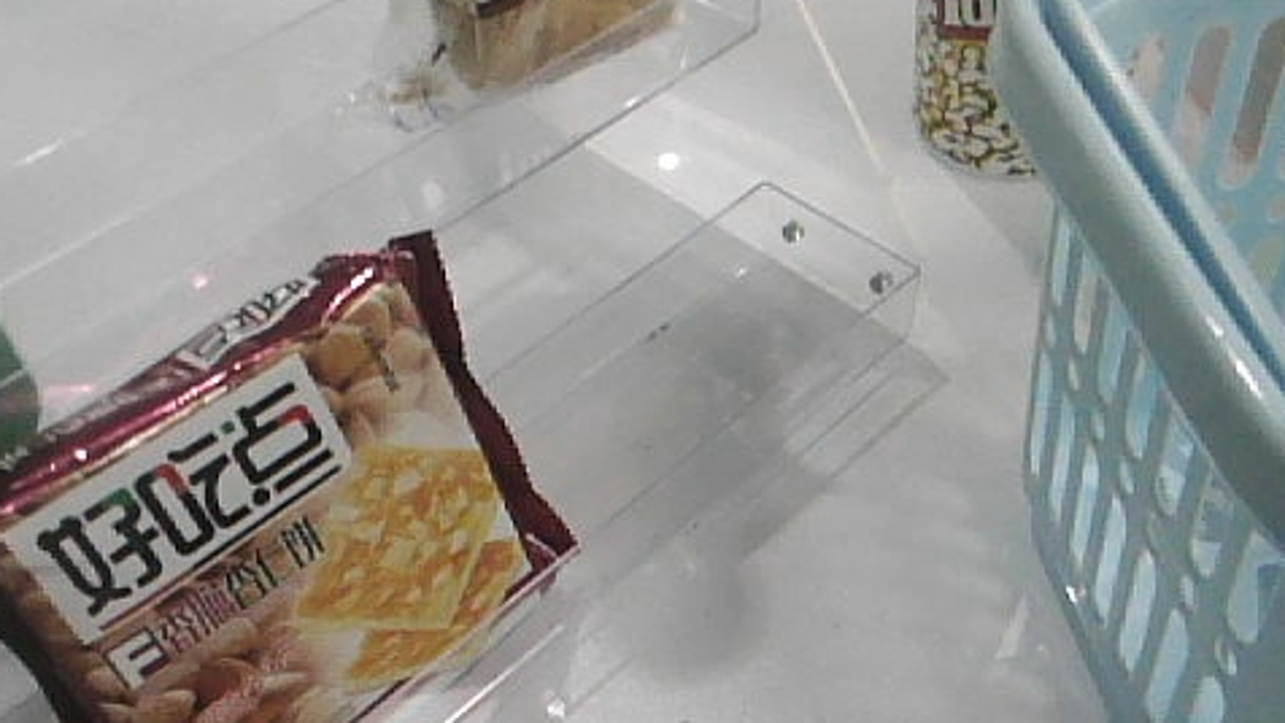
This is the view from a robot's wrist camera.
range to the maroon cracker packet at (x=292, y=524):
34.5 cm
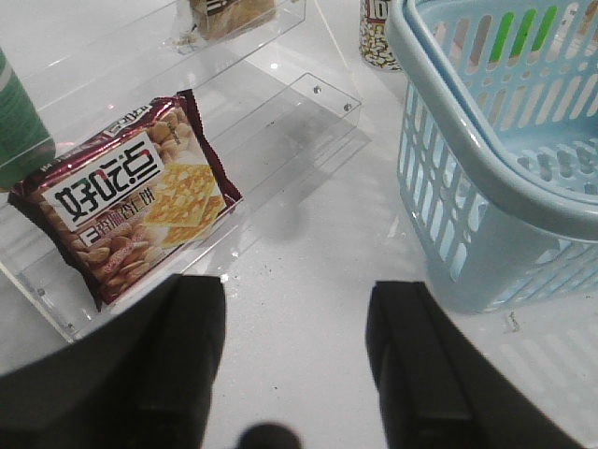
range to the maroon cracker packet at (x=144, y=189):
34.4 cm
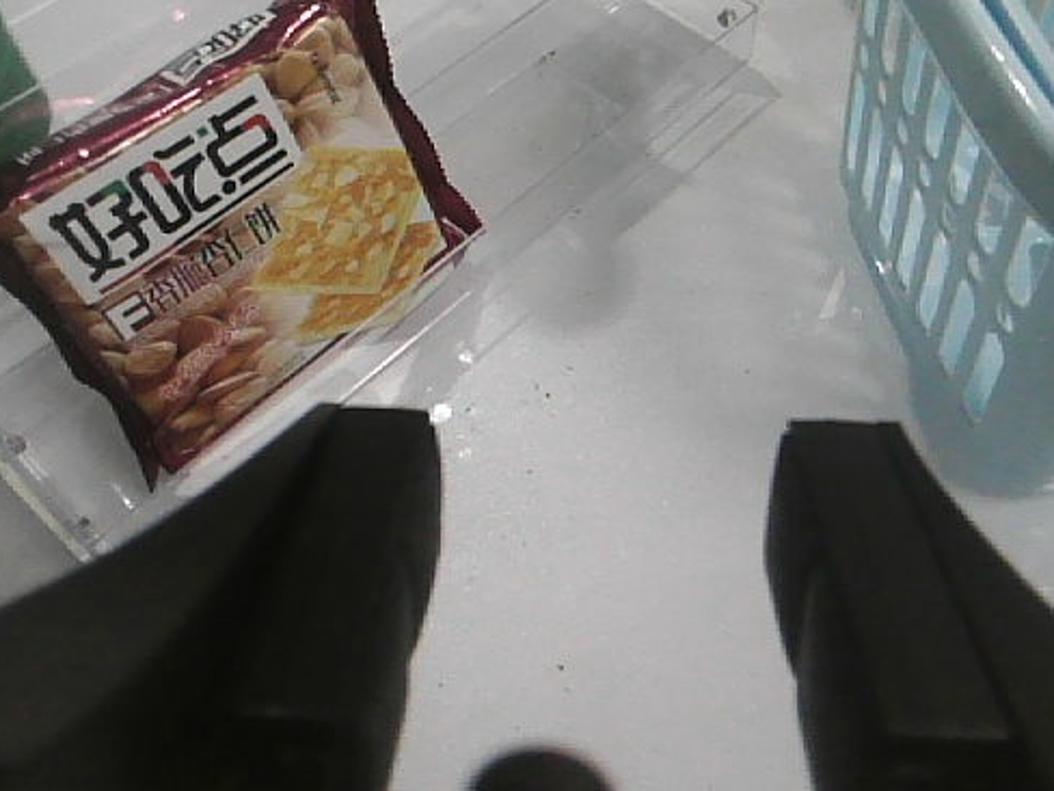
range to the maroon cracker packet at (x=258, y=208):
34.4 cm
